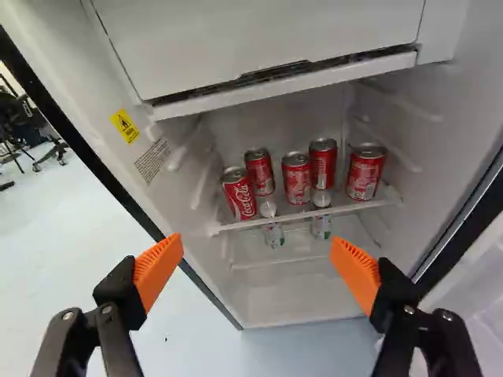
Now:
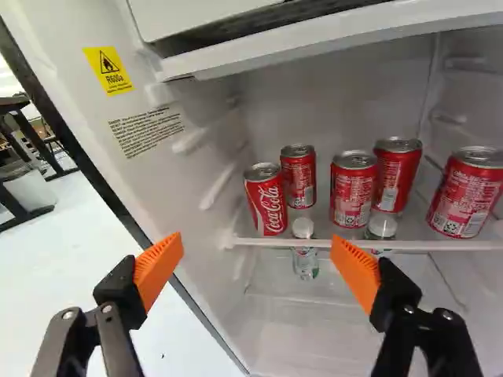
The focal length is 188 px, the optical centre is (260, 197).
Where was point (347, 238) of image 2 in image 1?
[299, 212]
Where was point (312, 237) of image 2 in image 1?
[275, 215]
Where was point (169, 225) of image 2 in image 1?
[176, 224]
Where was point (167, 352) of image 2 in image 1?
[170, 334]
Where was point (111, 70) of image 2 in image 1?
[126, 126]
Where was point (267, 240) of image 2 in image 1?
[244, 223]
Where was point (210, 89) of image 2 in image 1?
hidden
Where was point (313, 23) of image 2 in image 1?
[258, 89]
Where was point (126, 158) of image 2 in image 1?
[147, 185]
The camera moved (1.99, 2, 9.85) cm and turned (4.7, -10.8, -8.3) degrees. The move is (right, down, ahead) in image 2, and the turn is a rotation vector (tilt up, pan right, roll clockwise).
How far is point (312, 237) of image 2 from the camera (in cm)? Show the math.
Same point in image 1: (275, 215)
Lens distortion: small
With the camera's turn undone = (275, 215) rotated by (-4.7, 10.8, 8.3) degrees = (308, 236)
Disparity in x = 308 − 312 = -4 px, too small to triangulate
Estimated depth ≈ 33.6 cm
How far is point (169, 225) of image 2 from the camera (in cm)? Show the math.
Same point in image 1: (176, 224)
Lens distortion: small
With the camera's turn undone = (176, 224) rotated by (-4.7, 10.8, 8.3) degrees = (211, 228)
Disparity in x = 211 − 169 = 42 px
Pixels from centre = 211 − 260 = -49 px
Depth = (focal length × move right − pixels from centre × move ahead) / disparity = (188 × 1.99 − (-49) × 9.85) / 42 = (374.12 − (-482.65)) / 42 = 856.77 / 42 = 20.4 cm
